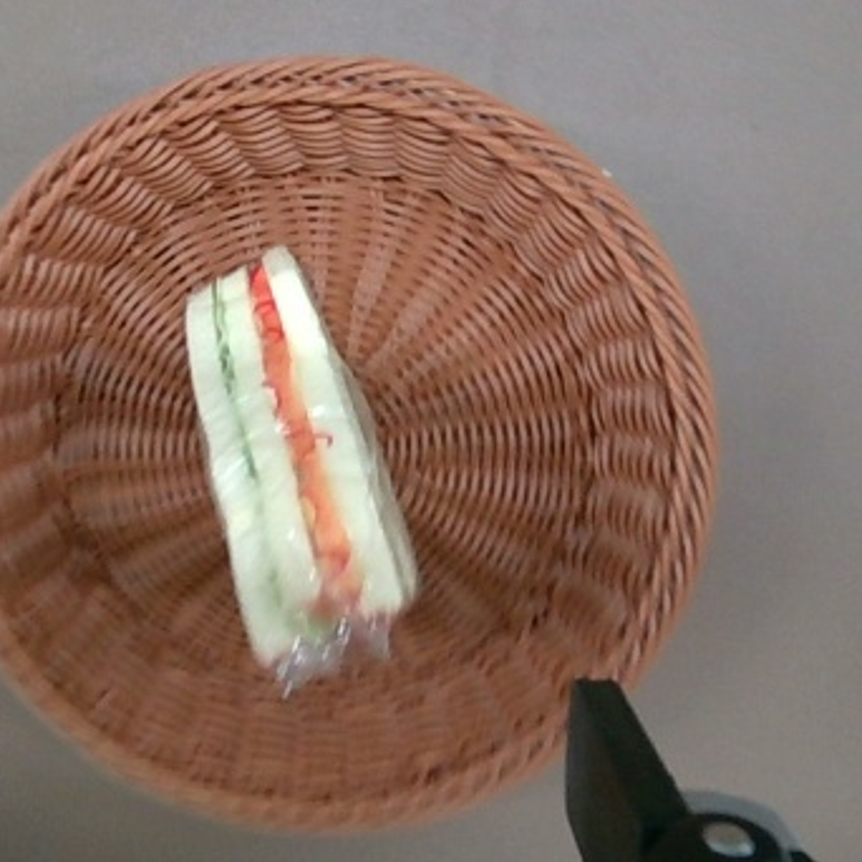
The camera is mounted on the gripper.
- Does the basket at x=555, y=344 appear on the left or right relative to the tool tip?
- The basket at x=555, y=344 is positioned to the gripper's right.
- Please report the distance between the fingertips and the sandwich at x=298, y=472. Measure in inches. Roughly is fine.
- Right now, the sandwich at x=298, y=472 is 6 inches from the gripper tips.
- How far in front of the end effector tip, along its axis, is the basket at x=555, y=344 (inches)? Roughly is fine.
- The axial distance from the jaws to the basket at x=555, y=344 is 9 inches.
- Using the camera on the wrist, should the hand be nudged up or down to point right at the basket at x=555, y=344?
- Seen from the hand camera, aiming at the basket at x=555, y=344 calls for a shift up.
